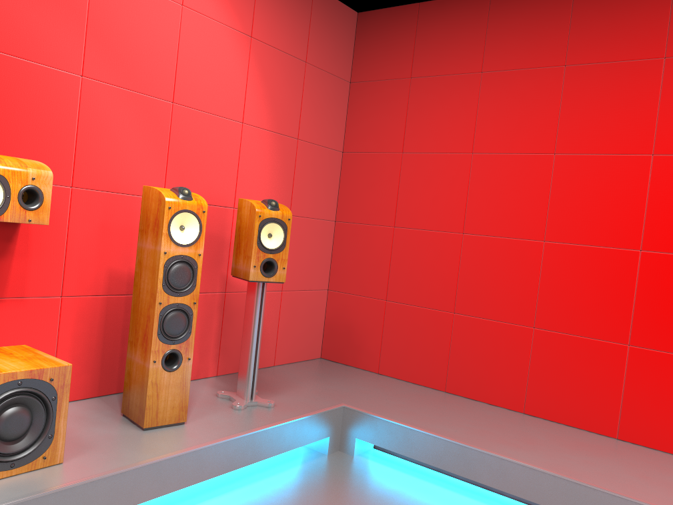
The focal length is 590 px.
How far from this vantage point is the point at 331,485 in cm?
276

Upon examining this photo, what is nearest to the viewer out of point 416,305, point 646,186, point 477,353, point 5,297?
point 5,297

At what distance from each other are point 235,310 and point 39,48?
175 cm

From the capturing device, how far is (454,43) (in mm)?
3762

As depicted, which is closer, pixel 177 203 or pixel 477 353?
pixel 177 203

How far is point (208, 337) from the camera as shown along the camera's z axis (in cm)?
342

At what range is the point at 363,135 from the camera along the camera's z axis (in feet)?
13.6

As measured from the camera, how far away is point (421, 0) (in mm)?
3930

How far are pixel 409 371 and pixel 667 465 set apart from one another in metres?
1.54

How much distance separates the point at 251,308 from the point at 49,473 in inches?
48.7

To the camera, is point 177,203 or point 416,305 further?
point 416,305

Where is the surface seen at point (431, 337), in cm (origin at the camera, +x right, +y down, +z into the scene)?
(61, 55, 379)

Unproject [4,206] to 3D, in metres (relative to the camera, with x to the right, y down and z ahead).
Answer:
(-1.25, -0.17, 2.23)

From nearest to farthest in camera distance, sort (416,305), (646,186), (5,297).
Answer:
1. (5,297)
2. (646,186)
3. (416,305)

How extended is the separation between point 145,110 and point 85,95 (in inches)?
12.4

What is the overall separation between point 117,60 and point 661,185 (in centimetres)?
277

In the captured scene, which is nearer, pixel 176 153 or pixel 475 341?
pixel 176 153

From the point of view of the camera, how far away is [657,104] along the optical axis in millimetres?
3061

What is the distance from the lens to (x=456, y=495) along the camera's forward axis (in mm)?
2805

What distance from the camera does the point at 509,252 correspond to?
138 inches

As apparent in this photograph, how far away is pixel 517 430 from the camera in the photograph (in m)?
3.09

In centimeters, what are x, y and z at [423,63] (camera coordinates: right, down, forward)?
(57, -124, 389)

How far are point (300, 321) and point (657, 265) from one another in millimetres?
2202
